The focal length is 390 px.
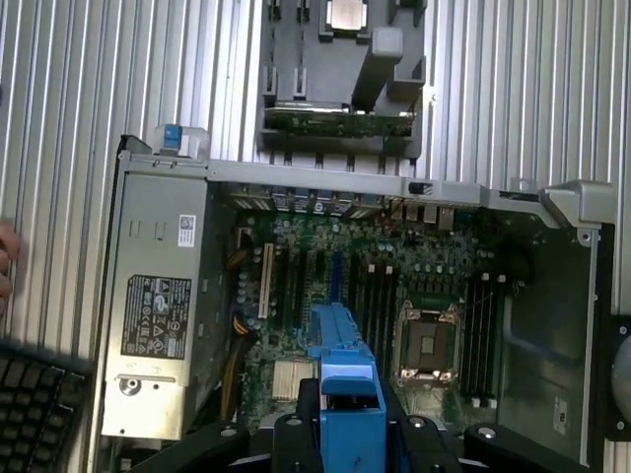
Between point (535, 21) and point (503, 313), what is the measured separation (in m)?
0.385

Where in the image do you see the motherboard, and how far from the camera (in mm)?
(325,286), 460 mm

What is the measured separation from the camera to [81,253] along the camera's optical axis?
1.548ft

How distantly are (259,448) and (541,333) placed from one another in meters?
0.386

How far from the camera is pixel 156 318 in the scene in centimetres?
30.6

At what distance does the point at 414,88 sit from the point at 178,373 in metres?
0.398

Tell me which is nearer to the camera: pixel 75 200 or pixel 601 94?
pixel 75 200

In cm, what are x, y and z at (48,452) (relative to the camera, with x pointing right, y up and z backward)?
(-29.5, -23.5, -42.5)

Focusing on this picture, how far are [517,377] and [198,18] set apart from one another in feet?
1.901

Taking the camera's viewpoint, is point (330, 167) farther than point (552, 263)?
Yes

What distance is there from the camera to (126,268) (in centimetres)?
30.6

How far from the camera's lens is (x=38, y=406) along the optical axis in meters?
0.430

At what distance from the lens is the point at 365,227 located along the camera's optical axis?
46.6cm

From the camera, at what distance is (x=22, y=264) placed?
46.8 centimetres

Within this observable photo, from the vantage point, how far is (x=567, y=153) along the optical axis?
0.498 meters

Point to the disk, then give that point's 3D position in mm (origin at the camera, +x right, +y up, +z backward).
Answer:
(347, 378), at (11, -45, -127)

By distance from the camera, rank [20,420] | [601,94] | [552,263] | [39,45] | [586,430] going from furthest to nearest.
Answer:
[601,94]
[39,45]
[20,420]
[552,263]
[586,430]

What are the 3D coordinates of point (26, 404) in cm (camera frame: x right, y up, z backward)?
(-32.1, -18.2, -42.7)

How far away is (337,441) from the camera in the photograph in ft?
0.378
